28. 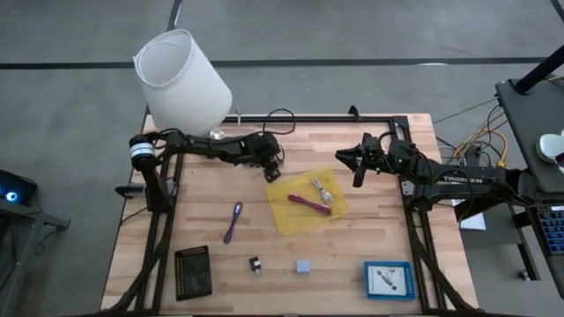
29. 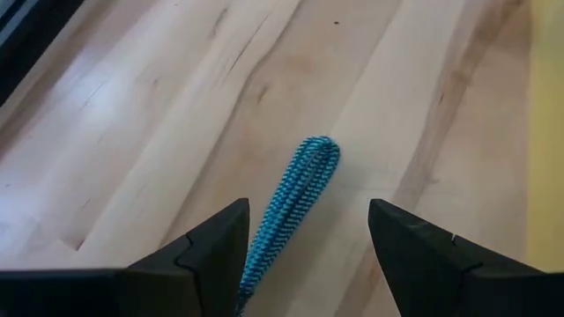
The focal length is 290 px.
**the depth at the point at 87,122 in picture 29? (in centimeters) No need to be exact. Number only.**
17

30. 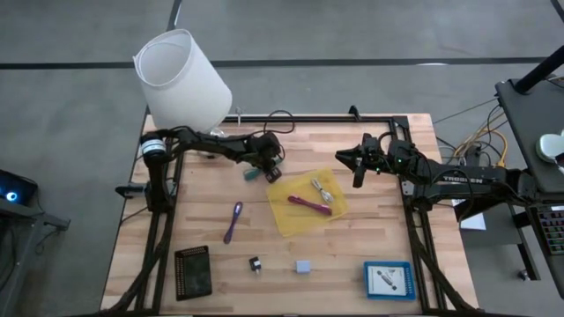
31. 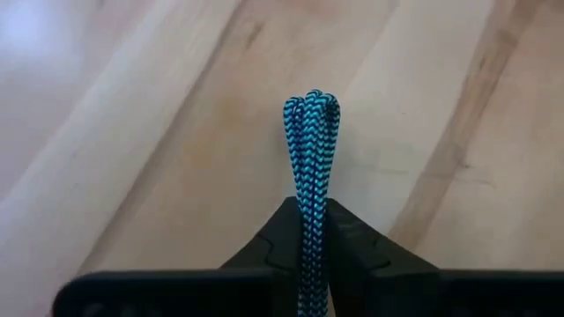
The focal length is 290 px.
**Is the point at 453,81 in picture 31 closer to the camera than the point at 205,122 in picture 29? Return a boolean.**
True

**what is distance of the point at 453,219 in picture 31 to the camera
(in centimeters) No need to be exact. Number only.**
12

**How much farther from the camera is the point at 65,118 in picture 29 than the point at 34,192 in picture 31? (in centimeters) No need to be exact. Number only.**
6

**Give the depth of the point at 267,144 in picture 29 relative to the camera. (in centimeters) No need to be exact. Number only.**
16

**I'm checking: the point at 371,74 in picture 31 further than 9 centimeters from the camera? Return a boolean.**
True

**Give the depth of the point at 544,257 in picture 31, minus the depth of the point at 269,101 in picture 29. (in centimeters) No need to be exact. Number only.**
-5

